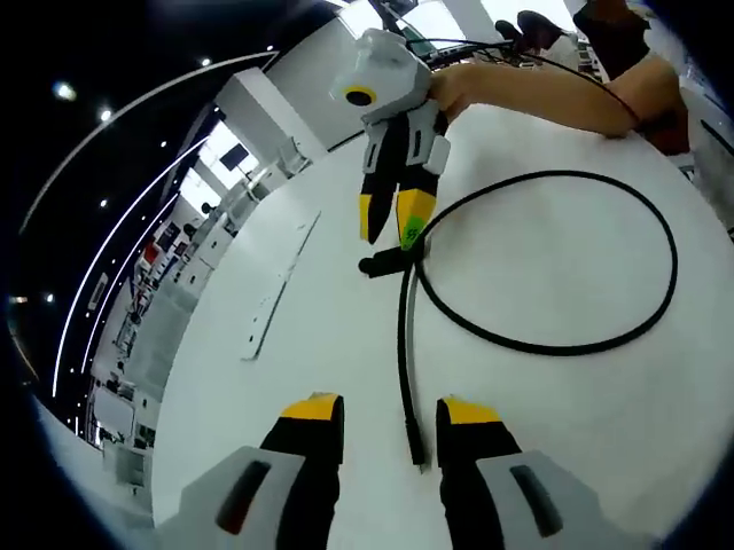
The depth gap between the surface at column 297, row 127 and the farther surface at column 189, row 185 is 1.137 m.
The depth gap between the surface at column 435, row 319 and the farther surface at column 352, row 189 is 0.239 m.
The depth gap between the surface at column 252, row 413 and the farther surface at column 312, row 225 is 0.197 m.
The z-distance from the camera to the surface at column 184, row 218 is 4.683 m.
